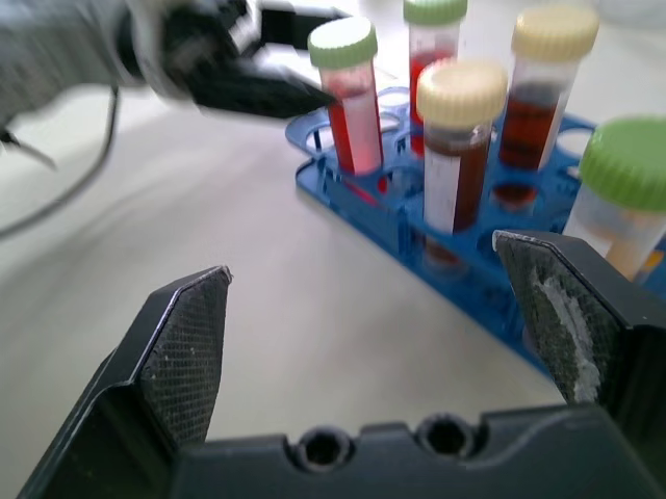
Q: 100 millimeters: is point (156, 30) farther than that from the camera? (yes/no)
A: yes
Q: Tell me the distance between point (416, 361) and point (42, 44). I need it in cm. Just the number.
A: 26.2
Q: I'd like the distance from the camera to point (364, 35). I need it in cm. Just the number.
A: 20.4
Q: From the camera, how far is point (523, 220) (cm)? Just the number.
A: 21.2
